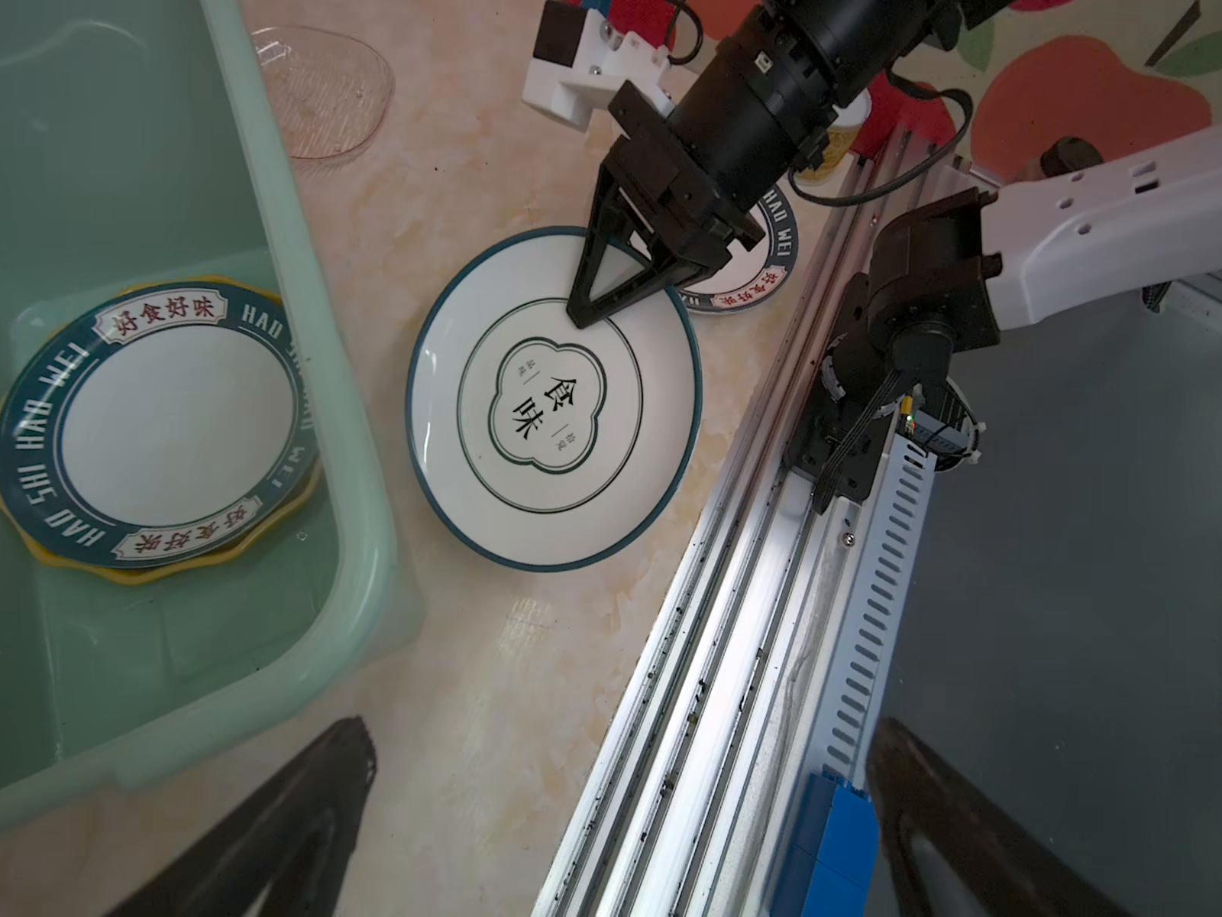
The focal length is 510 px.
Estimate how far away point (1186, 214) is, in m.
0.24
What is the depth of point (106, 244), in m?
0.35
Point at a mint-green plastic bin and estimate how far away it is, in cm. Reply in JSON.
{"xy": [90, 157], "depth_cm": 30.8}
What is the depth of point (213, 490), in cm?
31.8
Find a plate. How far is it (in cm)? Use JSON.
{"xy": [548, 412], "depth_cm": 29.5}
